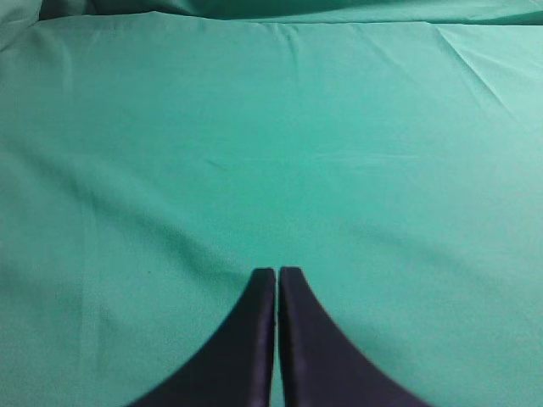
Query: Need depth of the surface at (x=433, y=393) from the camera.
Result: about 0.221 metres
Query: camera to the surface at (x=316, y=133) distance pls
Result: about 0.368 metres
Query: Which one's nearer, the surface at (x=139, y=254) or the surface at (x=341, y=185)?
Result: the surface at (x=139, y=254)
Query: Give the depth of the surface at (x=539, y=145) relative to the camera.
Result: about 0.374 metres
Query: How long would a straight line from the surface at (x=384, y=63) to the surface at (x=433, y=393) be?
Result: about 0.348 metres
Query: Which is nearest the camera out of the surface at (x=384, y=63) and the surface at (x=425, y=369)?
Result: the surface at (x=425, y=369)
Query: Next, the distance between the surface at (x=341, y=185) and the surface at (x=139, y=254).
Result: about 0.156 metres
